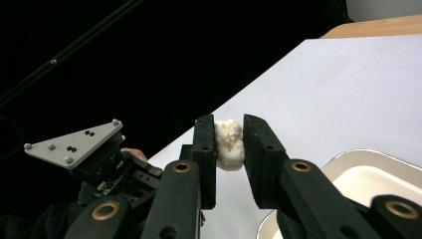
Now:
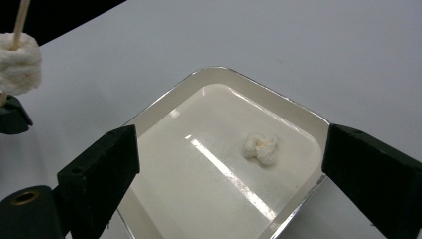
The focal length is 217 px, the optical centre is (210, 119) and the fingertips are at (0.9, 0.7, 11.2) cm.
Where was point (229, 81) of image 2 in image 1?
[380, 163]
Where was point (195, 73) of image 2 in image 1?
[339, 156]
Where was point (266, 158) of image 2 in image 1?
out of view
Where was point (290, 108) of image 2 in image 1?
out of view
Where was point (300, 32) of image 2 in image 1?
out of view
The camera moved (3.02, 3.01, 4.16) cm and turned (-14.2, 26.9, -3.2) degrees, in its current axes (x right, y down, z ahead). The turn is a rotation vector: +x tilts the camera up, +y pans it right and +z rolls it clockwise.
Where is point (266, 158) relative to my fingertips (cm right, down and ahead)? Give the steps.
In image 1: out of view, so can't triangulate
Estimated depth ≈ 15.6 cm
Right of the camera = (x - centre x) · depth / focal length = (266 - 210) · 15.6 / 217 = 4.0 cm
Down from the camera = (y - centre y) · depth / focal length = (158 - 119) · 15.6 / 217 = 2.8 cm
From the fingertips = (right, down, depth) - fingertips = (4.0, 2.8, 15.6) - (0.9, 0.7, 11.2) = (3.1, 2.1, 4.4) cm
Between the fingers? no
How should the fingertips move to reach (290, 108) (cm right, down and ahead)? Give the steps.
In image 1: out of view, so can't triangulate
Estimated depth ≈ 17.3 cm
Right of the camera = (x - centre x) · depth / focal length = (290 - 210) · 17.3 / 217 = 6.4 cm
Down from the camera = (y - centre y) · depth / focal length = (108 - 119) · 17.3 / 217 = -0.9 cm
From the fingertips = (right, down, depth) - fingertips = (6.4, -0.9, 17.3) - (0.9, 0.7, 11.2) = (5.5, -1.6, 6.1) cm
Between the fingers? no
